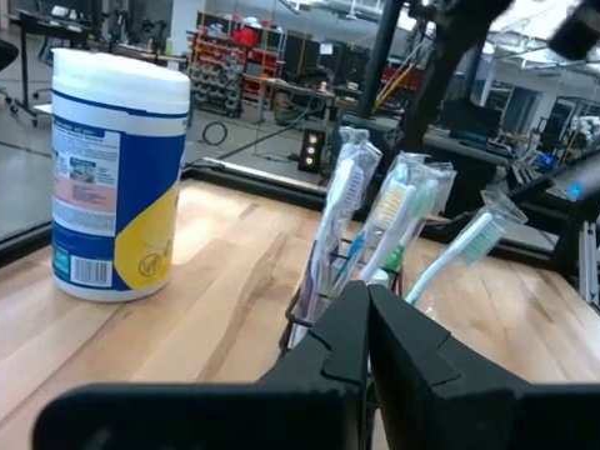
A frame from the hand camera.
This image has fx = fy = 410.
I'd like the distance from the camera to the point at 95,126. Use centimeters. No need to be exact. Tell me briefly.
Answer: 33 cm, roughly.
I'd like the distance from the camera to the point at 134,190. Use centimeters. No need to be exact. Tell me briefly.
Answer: 36 cm, roughly.
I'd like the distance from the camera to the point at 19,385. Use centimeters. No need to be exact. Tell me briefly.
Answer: 29 cm, roughly.
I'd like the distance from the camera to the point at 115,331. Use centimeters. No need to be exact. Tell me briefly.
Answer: 36 cm, roughly.
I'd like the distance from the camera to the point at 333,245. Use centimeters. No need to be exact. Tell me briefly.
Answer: 27 cm, roughly.
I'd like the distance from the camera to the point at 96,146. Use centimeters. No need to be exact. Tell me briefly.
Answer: 34 cm, roughly.
